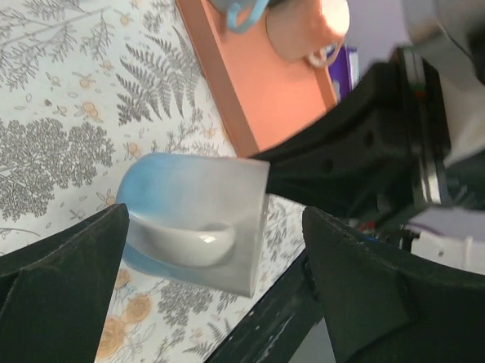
### how far r the fingers from the tray at (268,97)
Report lengths in cm.
Distance from the fingertips to the tray at (268,97): 35.5 centimeters.

### Please estimate the fingertips' distance from the mug at (308,23). Report lengths in cm.
The Euclidean distance from the gripper fingertips to the mug at (308,23) is 37.5 centimeters.

